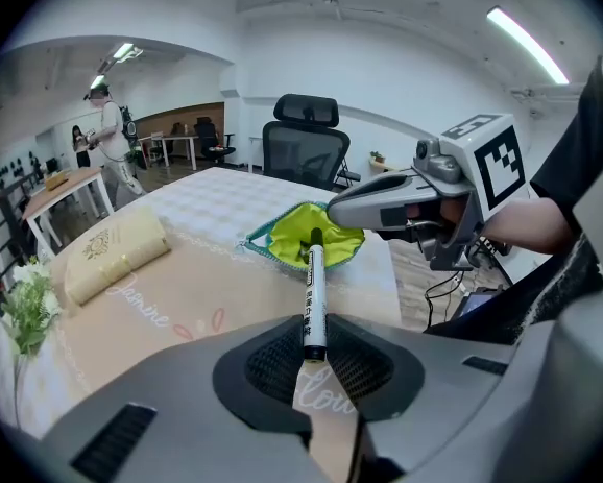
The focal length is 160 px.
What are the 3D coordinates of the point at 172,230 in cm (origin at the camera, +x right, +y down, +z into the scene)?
(-30.7, -2.6, 32.1)

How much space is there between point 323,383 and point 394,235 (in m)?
0.196

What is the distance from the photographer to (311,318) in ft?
0.363

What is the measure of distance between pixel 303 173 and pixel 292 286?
2.898ft

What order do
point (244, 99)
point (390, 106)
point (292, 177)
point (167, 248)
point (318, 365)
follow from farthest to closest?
point (244, 99) → point (390, 106) → point (292, 177) → point (167, 248) → point (318, 365)

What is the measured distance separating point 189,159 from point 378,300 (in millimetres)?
4976

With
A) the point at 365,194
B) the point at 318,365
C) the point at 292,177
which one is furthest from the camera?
the point at 292,177

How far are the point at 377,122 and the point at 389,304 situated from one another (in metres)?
3.081

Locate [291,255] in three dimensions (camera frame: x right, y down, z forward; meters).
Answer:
(-0.011, 0.015, 0.177)

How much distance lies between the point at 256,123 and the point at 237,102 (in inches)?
25.96

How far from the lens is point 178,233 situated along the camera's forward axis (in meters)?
0.316

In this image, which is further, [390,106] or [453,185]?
[390,106]

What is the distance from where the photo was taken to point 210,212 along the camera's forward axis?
0.396m

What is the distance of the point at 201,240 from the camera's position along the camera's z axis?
1.021 feet

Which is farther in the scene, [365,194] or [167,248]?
[167,248]

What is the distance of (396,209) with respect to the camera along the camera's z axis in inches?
4.55

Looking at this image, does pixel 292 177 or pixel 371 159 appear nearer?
pixel 292 177

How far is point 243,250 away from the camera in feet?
1.007

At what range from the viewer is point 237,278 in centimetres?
25.6

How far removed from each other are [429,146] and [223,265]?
0.334 metres

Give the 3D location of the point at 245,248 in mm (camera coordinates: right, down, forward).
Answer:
(-113, 15, 312)

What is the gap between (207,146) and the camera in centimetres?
268.9

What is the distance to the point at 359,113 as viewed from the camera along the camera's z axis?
2.149 meters
